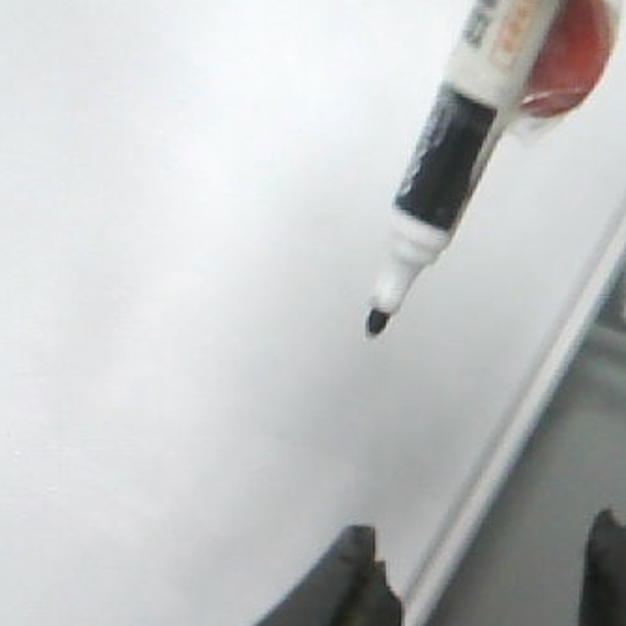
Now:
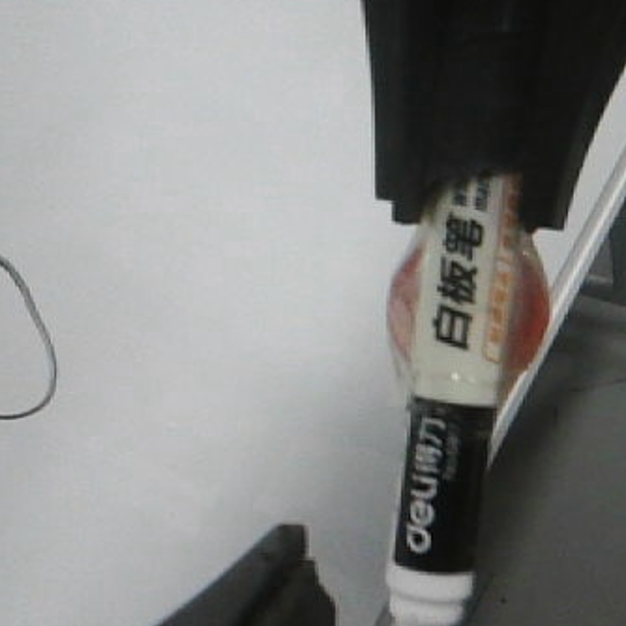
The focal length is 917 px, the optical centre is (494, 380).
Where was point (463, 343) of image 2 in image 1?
moved
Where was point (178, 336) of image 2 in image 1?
[129, 354]
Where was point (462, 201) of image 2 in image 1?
moved
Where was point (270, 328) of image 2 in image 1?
[240, 353]
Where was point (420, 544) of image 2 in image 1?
moved
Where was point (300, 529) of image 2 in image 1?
on the gripper
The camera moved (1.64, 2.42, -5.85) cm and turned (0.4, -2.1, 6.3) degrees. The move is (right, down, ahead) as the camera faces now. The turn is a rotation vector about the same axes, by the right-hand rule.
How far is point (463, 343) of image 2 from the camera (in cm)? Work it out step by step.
Match in image 1: it moved, so can't triangulate
Estimated depth ~ 14.4 cm
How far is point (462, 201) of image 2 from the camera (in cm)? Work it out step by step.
Match in image 1: it moved, so can't triangulate
Estimated depth ~ 13.6 cm
